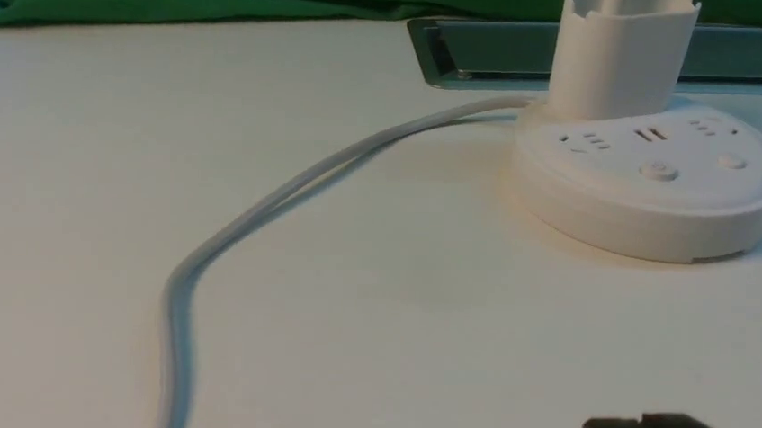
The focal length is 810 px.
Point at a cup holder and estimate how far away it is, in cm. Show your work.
Pixel: (619, 48)
Edge pixels: (560, 21), (688, 48)
Span in pixels = sqrt((688 - 560)^2 + (48 - 21)^2) = 131 px
True span ≈ 6.6 cm
Depth = focal length * true span / span in pixels = 810 * 6.6 / 131 = 40.8 cm
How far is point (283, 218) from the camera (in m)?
0.408
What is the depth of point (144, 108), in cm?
49.6
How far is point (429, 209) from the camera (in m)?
0.418
